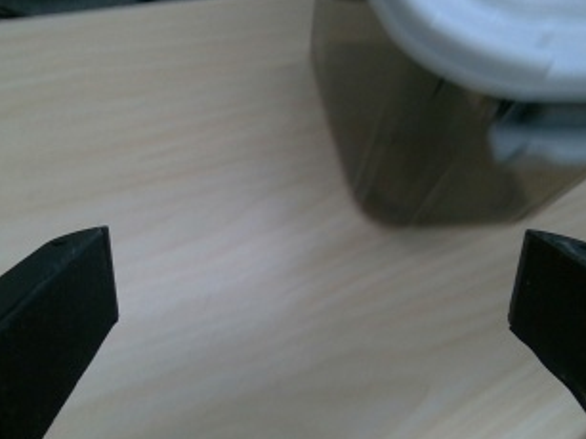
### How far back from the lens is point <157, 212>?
That's 9.3 inches.

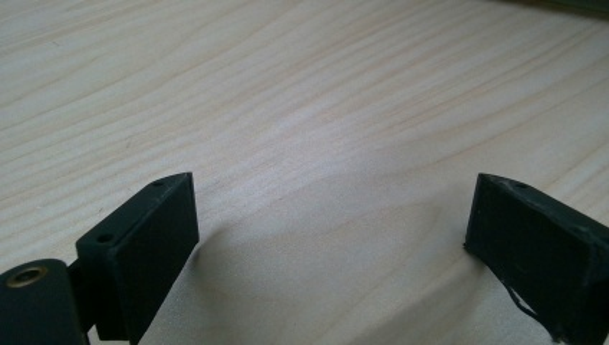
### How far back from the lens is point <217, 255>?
That's 4.0 inches.

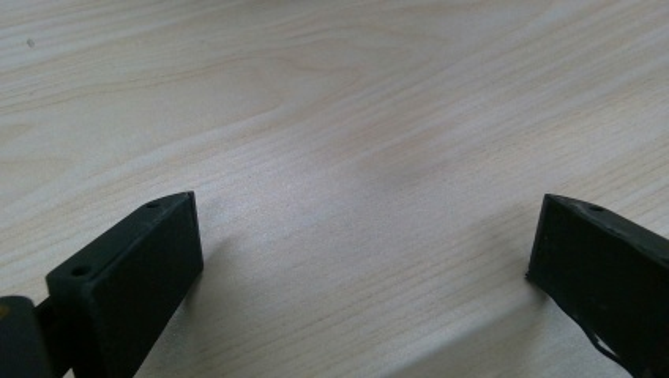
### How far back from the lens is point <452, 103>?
That's 5.0 inches.

